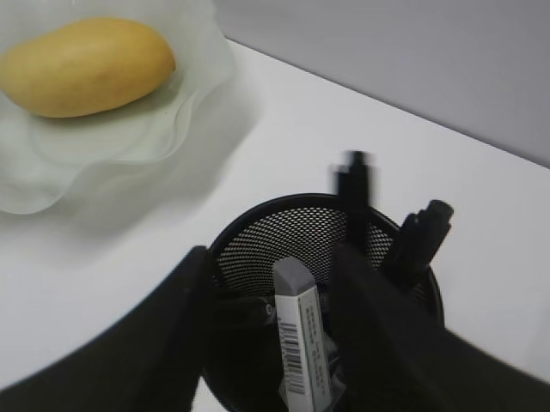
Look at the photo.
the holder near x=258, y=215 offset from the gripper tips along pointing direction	4.5cm
